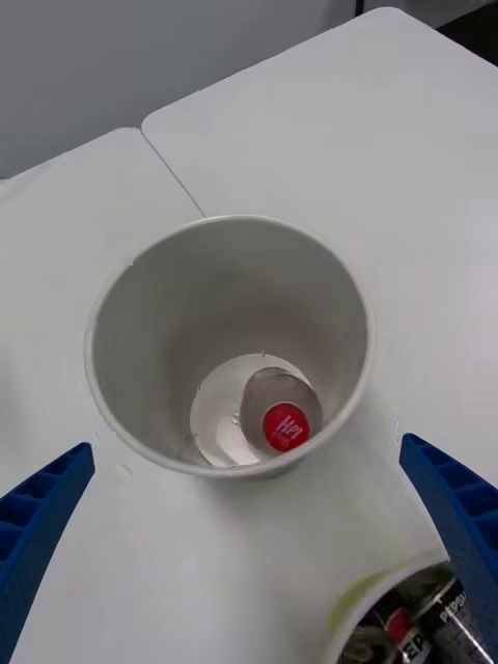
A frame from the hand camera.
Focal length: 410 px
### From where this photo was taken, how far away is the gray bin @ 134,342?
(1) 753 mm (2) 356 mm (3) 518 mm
2

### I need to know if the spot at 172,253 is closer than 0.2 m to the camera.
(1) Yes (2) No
2

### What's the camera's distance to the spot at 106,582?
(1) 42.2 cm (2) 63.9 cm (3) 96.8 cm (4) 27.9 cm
1

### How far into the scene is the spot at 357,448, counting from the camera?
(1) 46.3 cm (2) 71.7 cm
1

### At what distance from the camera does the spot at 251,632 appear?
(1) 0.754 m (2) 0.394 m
2

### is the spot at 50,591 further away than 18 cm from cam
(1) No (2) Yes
2

